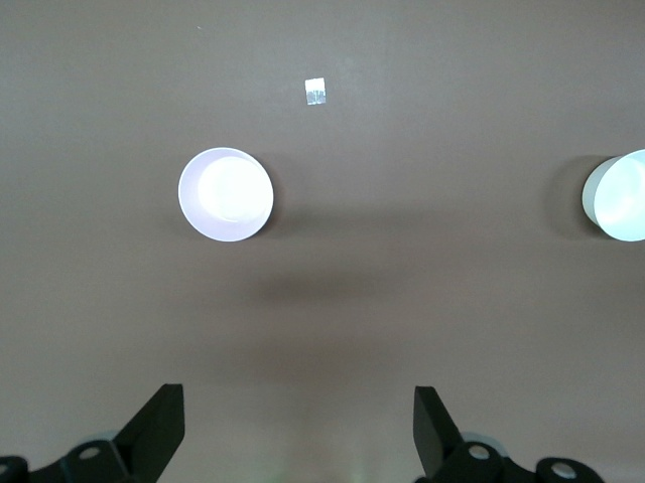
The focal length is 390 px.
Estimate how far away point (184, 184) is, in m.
0.499
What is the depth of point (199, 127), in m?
0.511
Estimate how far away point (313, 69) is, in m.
0.493
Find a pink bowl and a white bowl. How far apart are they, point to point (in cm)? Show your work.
Pink bowl: pixel (227, 194), depth ≈ 53.4 cm
White bowl: pixel (620, 196), depth ≈ 52.1 cm
Gap in the image plane ≈ 53.1 cm
Depth gap = 53.4 − 52.1 = 1.3 cm
Straight-line distance = √(gap in the image plane² + depth gap²) = √(53.1² + 1.3²) = 53.1 cm
